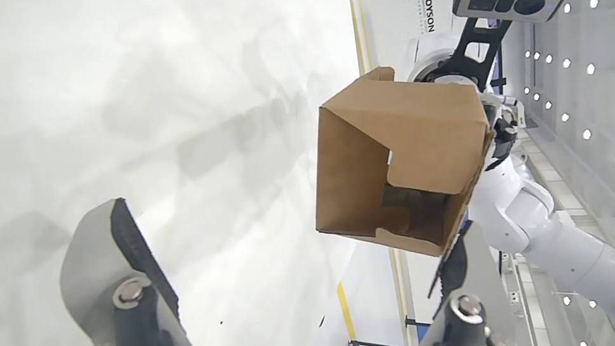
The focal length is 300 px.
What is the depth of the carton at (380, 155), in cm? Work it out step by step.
Physical size ≈ 8.1 cm
Endpoints: (318, 142), (478, 176)
Size in pixels = √((478 - 318)² + (176 - 142)²) = 164 px
Distance from the camera = focal length × physical size / size in pixels = 300 × 8.1 / 164 = 14.8 cm
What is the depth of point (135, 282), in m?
0.082
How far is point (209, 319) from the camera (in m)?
0.246
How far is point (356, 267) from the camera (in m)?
2.432
